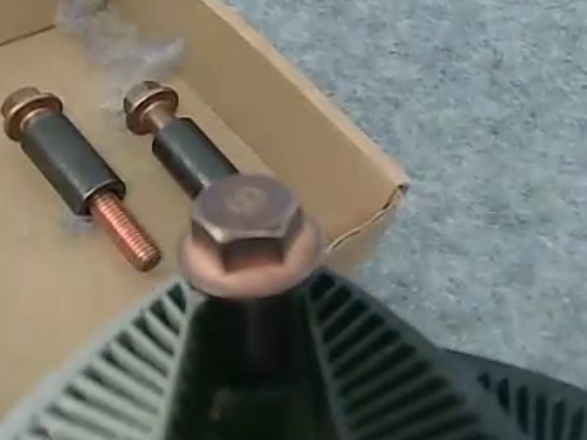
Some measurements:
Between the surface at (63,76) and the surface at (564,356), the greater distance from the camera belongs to the surface at (63,76).
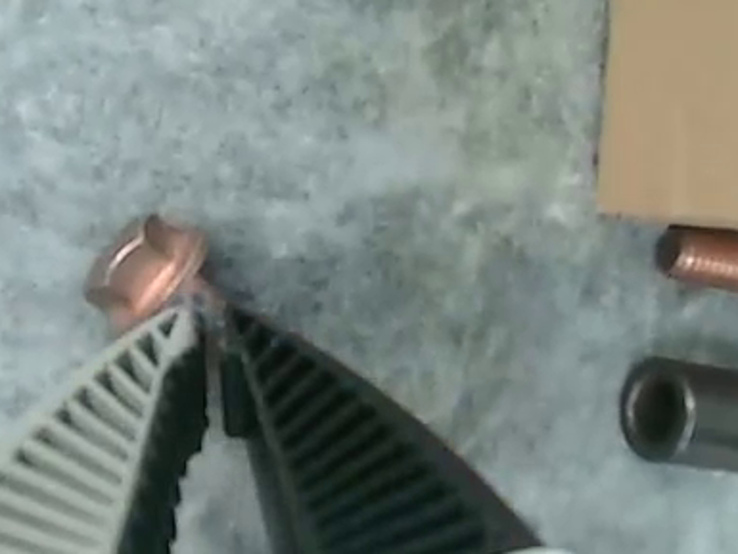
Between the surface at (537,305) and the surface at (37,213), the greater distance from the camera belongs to the surface at (537,305).
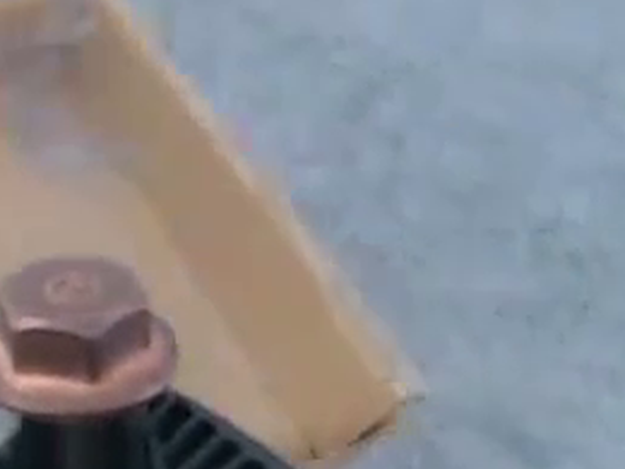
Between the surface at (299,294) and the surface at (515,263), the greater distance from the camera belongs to the surface at (515,263).
